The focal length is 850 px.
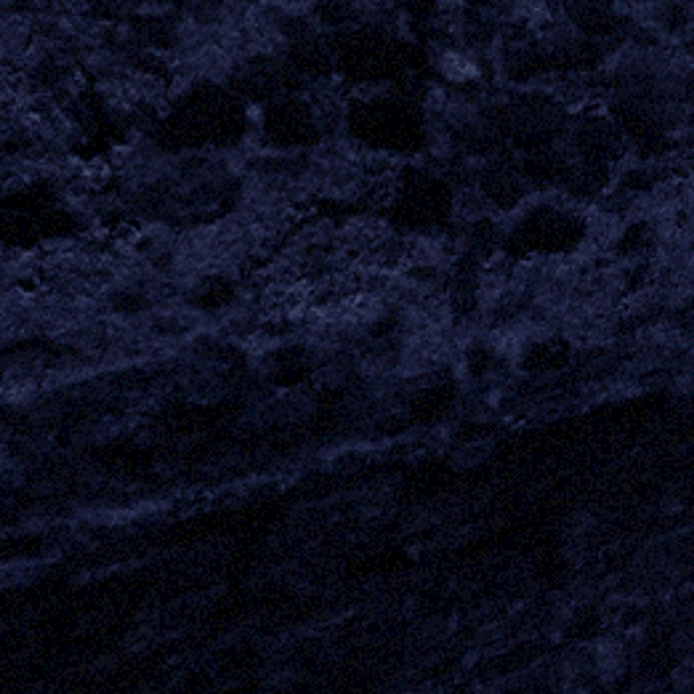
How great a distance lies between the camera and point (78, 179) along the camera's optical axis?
164 cm

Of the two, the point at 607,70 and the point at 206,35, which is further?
the point at 607,70

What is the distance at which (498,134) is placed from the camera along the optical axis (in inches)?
80.5

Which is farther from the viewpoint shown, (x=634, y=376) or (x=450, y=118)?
(x=634, y=376)

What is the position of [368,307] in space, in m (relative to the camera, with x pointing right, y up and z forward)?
(0.06, 0.11, 2.01)

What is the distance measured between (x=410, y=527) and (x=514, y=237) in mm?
775

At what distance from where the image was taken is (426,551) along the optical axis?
2293 millimetres

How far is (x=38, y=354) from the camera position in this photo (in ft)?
5.59

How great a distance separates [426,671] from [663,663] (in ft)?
3.38

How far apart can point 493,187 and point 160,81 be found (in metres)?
0.86

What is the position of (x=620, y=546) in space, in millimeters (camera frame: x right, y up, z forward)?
(854, -588, 2695)

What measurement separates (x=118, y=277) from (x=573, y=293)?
1.22 meters

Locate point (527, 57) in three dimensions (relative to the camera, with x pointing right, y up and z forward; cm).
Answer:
(46, 74, 202)

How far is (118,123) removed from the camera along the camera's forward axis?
64.6 inches

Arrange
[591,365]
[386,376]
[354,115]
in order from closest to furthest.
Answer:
[354,115], [386,376], [591,365]

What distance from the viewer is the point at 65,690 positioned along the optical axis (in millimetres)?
1927

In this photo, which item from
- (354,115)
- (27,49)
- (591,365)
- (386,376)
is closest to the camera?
(27,49)

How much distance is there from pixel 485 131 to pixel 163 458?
105 centimetres

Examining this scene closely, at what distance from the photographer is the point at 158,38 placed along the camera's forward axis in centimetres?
163

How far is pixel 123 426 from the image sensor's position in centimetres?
182

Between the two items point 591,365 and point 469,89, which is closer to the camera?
point 469,89

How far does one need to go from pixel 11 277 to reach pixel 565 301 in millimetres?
1380

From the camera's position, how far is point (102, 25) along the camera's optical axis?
62.0 inches
